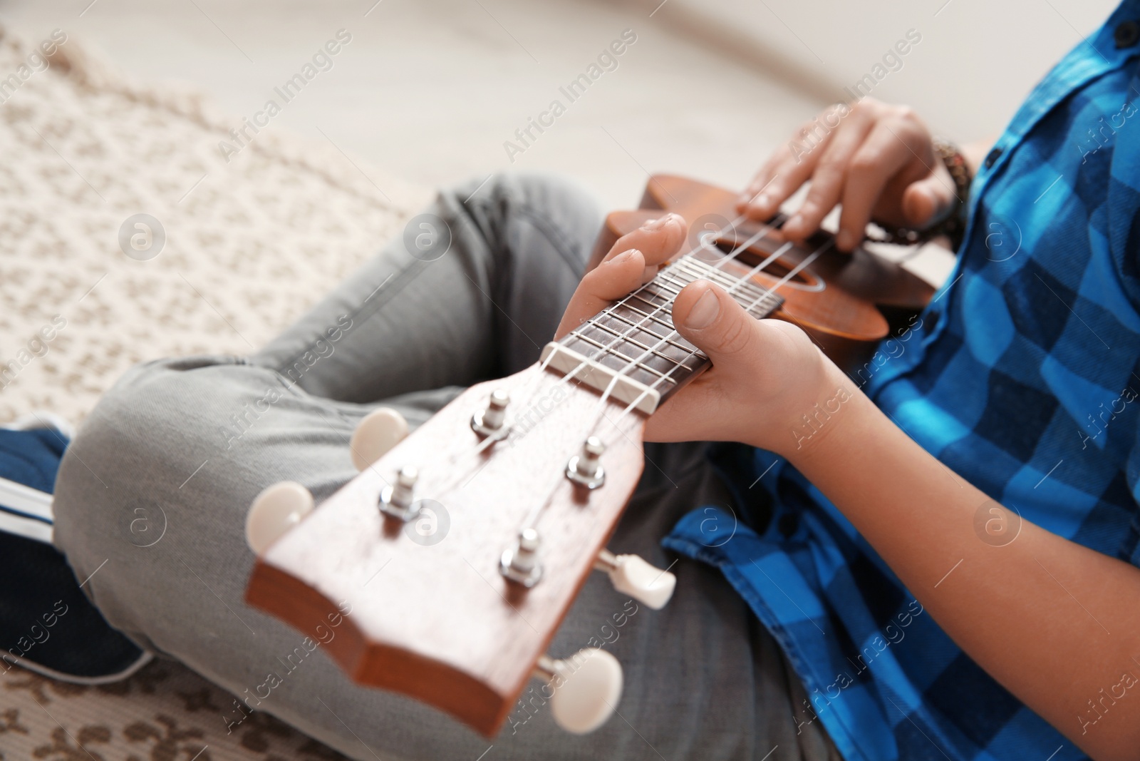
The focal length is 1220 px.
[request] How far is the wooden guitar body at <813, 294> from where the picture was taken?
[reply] 0.550 m.
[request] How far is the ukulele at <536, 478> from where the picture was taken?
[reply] 0.331 m.
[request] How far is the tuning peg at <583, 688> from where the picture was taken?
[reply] 0.308 m.
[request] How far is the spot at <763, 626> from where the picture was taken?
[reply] 0.456 m.
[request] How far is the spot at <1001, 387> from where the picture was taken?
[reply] 0.454 m.
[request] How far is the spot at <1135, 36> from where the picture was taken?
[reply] 0.485 m.
